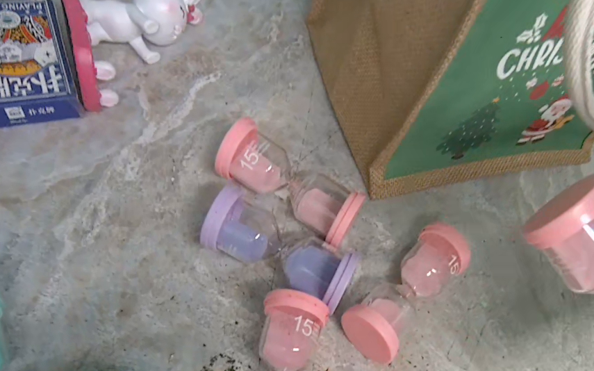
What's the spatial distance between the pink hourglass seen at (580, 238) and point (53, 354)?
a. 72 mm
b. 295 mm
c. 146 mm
b
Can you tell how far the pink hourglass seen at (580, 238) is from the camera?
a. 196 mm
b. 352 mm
a
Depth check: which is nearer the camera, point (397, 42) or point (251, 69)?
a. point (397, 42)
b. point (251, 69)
a
